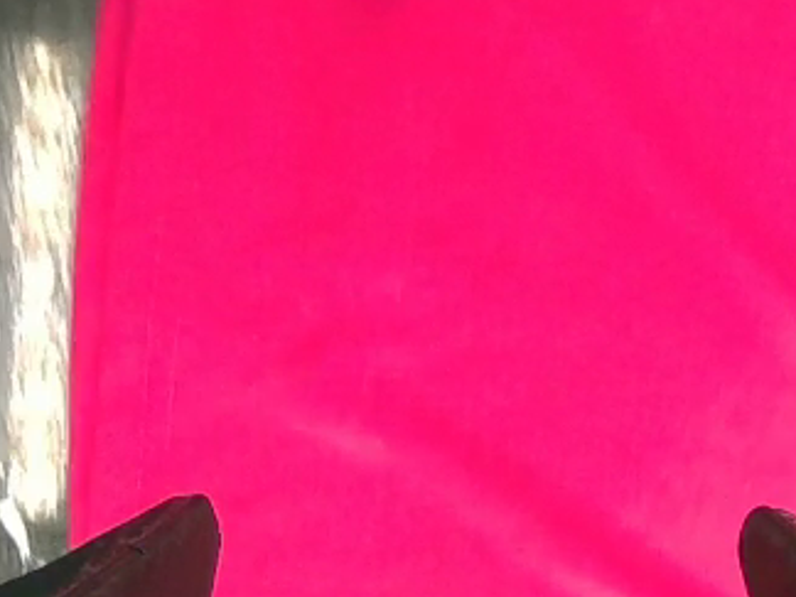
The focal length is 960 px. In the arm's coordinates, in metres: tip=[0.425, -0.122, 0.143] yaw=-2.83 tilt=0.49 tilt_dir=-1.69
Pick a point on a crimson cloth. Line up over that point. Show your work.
Crimson cloth: at (551, 217)
Going straight down, the gripper lands at: (383, 279)
Offset right in the picture ≈ 0.046 m
Offset up in the picture ≈ 0.017 m
Picture right, in the arm's axes = (cos(yaw), sin(yaw)) = (cos(-2.83), sin(-2.83)) = (-0.952, -0.307)
Picture up, in the arm's axes = (-sin(yaw), cos(yaw)) = (0.307, -0.952)
Move = offset right × picture right + offset up × picture up = 0.046 × (-0.952, -0.307) + 0.017 × (0.307, -0.952) = (-0.039, -0.030) m
Goal = tip + move = (0.425, -0.122) + (-0.039, -0.030) = (0.386, -0.152) m
Length of the move = √((-0.039)² + (-0.030)²) = 0.049 m
Lined up to begin with (within 0.02 m)? 0.049 ≥ 0.02, so no
